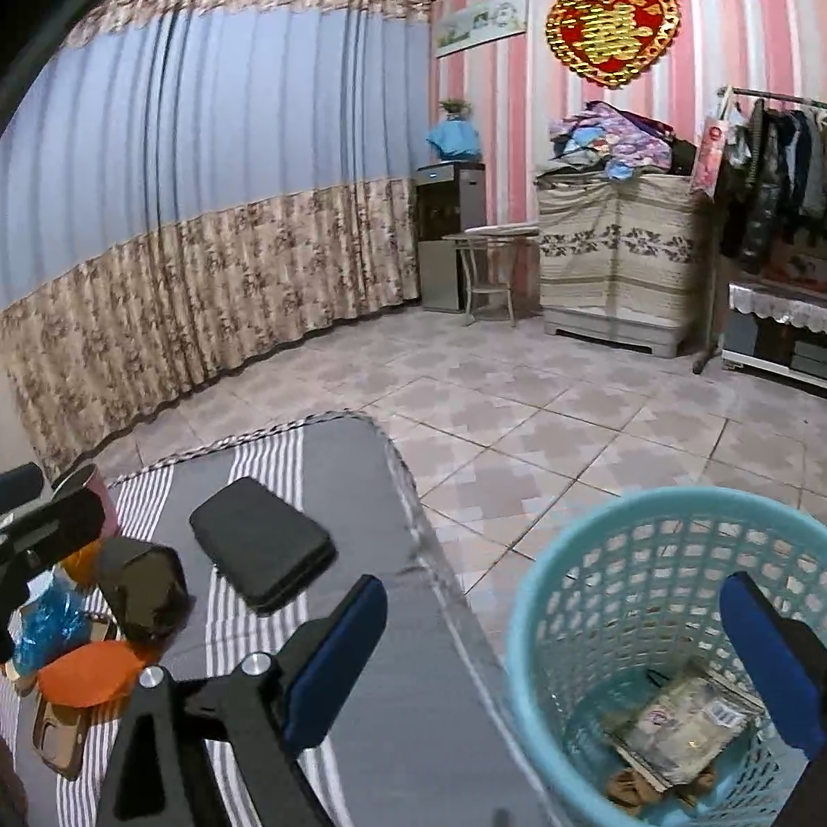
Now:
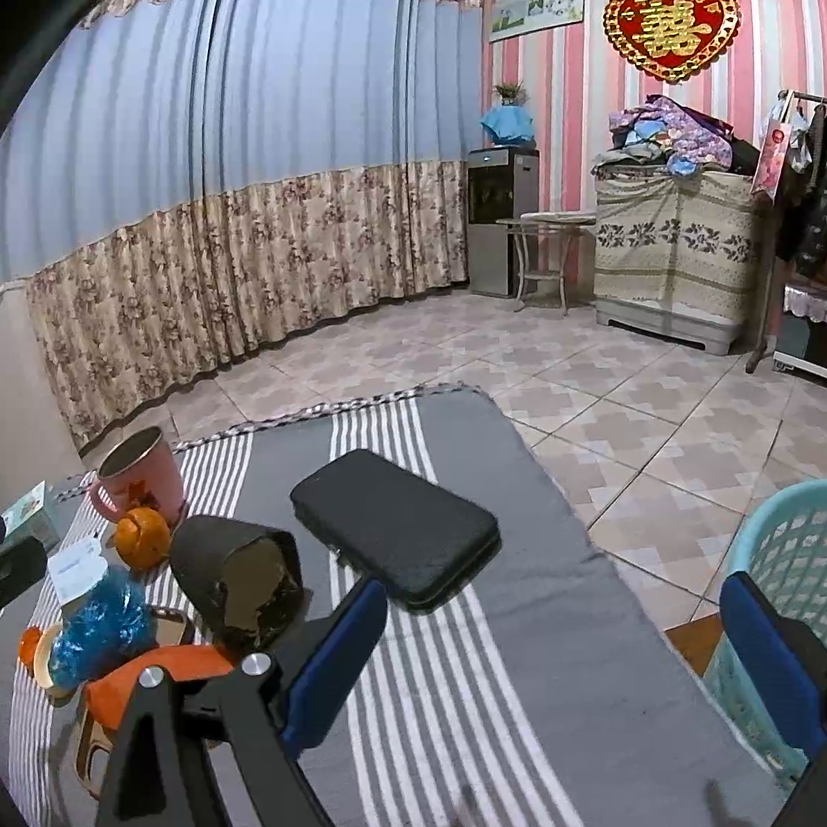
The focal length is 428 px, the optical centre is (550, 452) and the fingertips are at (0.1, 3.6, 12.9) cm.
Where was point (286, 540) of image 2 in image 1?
[171, 554]
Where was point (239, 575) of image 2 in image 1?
[135, 581]
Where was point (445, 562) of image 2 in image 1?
[282, 573]
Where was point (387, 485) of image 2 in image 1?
[256, 508]
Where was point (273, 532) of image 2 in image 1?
[160, 548]
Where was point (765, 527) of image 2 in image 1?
[581, 541]
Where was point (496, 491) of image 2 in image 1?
[350, 510]
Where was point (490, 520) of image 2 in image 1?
[324, 537]
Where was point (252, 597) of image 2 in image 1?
[148, 600]
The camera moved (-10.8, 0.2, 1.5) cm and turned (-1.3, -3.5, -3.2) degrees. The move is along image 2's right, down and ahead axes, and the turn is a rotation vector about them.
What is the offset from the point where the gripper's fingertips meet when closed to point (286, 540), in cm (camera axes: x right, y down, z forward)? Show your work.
Same point in image 1: (171, 554)
Lens distortion: too large to triangulate
Estimated depth ≈ 21.0 cm
Right of the camera ≈ -15.3 cm
Down from the camera ≈ 5.1 cm
Offset = (right, down, depth) - fingertips = (-15.3, 5.1, 21.0) - (0.1, 3.6, 12.9) = (-15.4, 1.5, 8.1) cm
Is that point where the fingertips would close? no
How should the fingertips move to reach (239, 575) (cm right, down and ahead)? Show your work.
Same point in image 1: (135, 581)
Lens distortion: too large to triangulate
Estimated depth ≈ 17.1 cm
Right of the camera ≈ -16.1 cm
Down from the camera ≈ 6.3 cm
Offset = (right, down, depth) - fingertips = (-16.1, 6.3, 17.1) - (0.1, 3.6, 12.9) = (-16.2, 2.7, 4.2) cm
Is that point where the fingertips would close? no
